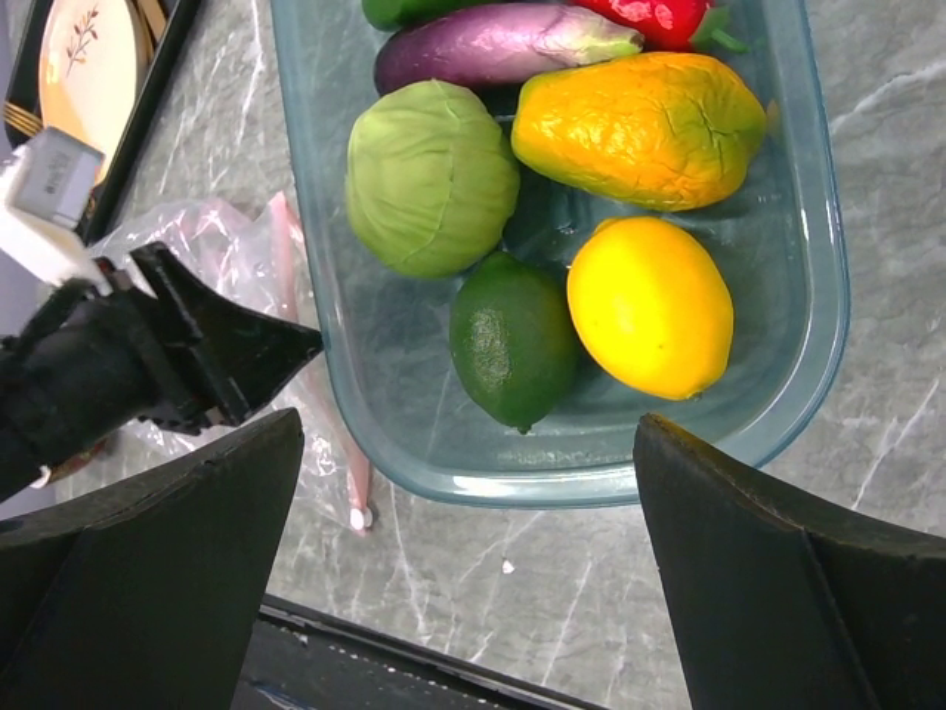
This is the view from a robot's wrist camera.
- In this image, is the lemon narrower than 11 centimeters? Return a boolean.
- True
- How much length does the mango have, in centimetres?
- 10.7 centimeters
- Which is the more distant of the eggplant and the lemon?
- The eggplant
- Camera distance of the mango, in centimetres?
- 23.4 centimeters
